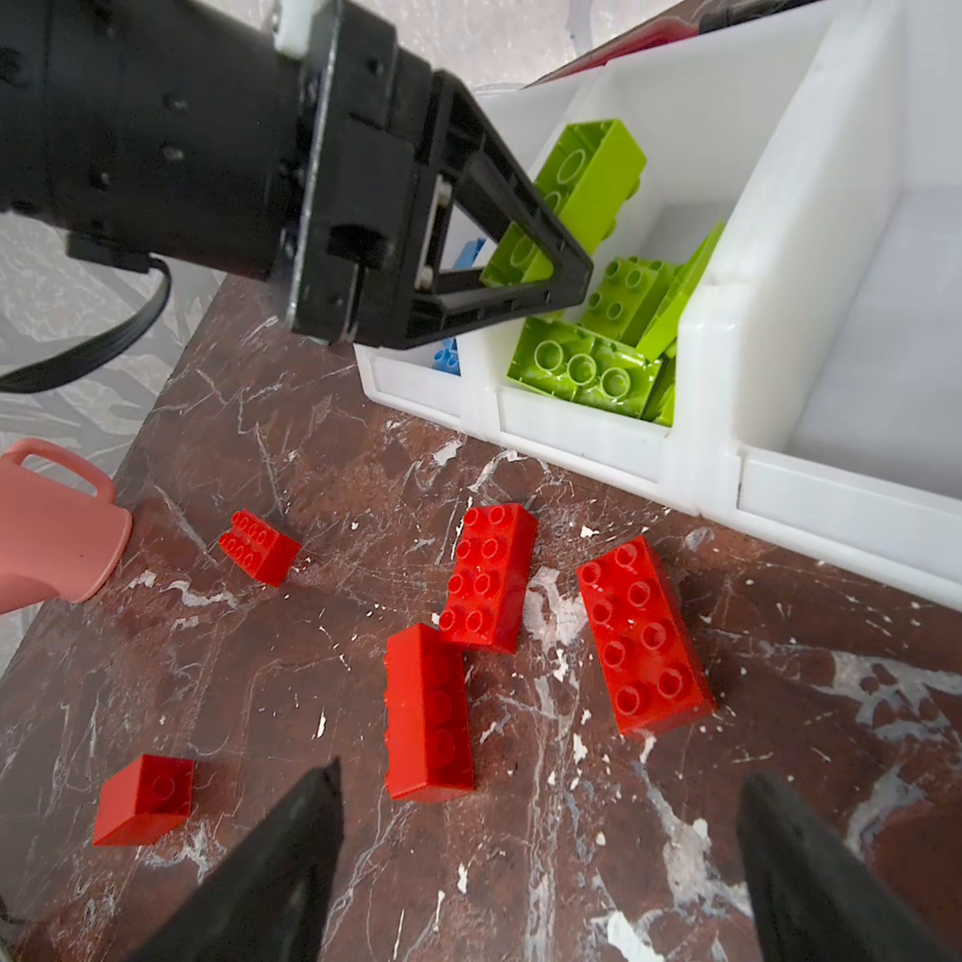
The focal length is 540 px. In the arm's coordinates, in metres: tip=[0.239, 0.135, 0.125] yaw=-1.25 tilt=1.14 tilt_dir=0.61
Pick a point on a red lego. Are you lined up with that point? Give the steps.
Red lego: pixel (656, 679)
Spot straight below the gripper: (714, 827)
Offset right in the image ≈ -0.006 m
Offset up in the image ≈ 0.040 m
Image right, in the arm's axes = (cos(yaw), sin(yaw)) = (cos(-1.25), sin(-1.25)) = (0.315, -0.949)
Image up, in the arm's axes = (-sin(yaw), cos(yaw)) = (0.949, 0.315)
Move = offset right × image right + offset up × image up = -0.006 × (0.315, -0.949) + 0.040 × (0.949, 0.315) = (0.036, 0.018) m
Goal = tip + move = (0.239, 0.135) + (0.036, 0.018) = (0.275, 0.153) m
Length of the move = √(0.036² + 0.018²) = 0.040 m
Lined up (within 0.02 m)? 0.040 ≥ 0.02, so no
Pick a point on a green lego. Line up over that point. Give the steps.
Green lego: pixel (591, 175)
Spot straight below the gripper: (714, 827)
Offset right in the image ≈ 0.022 m (as if seen from straight overhead; perspective puts the point's pixel left of the landing spot)
Offset up in the image ≈ 0.189 m
Image right, in the arm's axes = (cos(yaw), sin(yaw)) = (cos(-1.25), sin(-1.25)) = (0.315, -0.949)
Image up, in the arm's axes = (-sin(yaw), cos(yaw)) = (0.949, 0.315)
Move = offset right × image right + offset up × image up = 0.022 × (0.315, -0.949) + 0.189 × (0.949, 0.315) = (0.186, 0.039) m
Goal = tip + move = (0.239, 0.135) + (0.186, 0.039) = (0.425, 0.174) m
Length of the move = √(0.186² + 0.039²) = 0.190 m
Lined up to begin with (within 0.02 m)? 0.190 ≥ 0.02, so no
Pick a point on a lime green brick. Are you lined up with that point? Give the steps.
Lime green brick: pixel (660, 335)
Spot straight below the gripper: (714, 827)
Offset right in the image ≈ 0.024 m (as if seen from straight overhead; perspective puts the point's pixel left of the landing spot)
Offset up in the image ≈ 0.158 m
Image right, in the arm's axes = (cos(yaw), sin(yaw)) = (cos(-1.25), sin(-1.25)) = (0.315, -0.949)
Image up, in the arm's axes = (-sin(yaw), cos(yaw)) = (0.949, 0.315)
Move = offset right × image right + offset up × image up = 0.024 × (0.315, -0.949) + 0.158 × (0.949, 0.315) = (0.158, 0.027) m
Goal = tip + move = (0.239, 0.135) + (0.158, 0.027) = (0.397, 0.162) m
Length of the move = √(0.158² + 0.027²) = 0.160 m
Lined up (within 0.02 m)? 0.160 ≥ 0.02, so no
